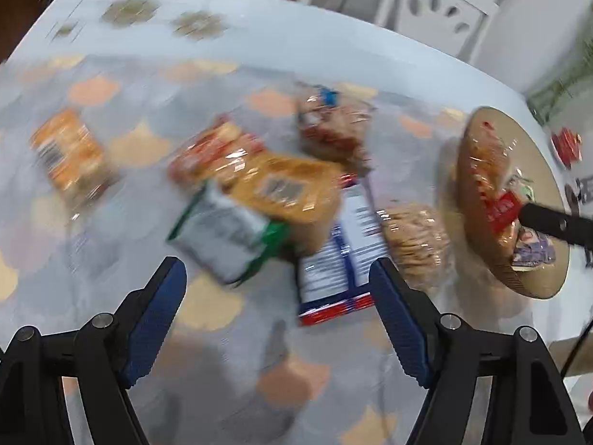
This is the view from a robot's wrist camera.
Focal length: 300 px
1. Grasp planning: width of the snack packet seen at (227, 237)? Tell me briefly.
6.6cm
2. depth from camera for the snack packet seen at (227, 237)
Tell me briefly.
19.3cm or so.
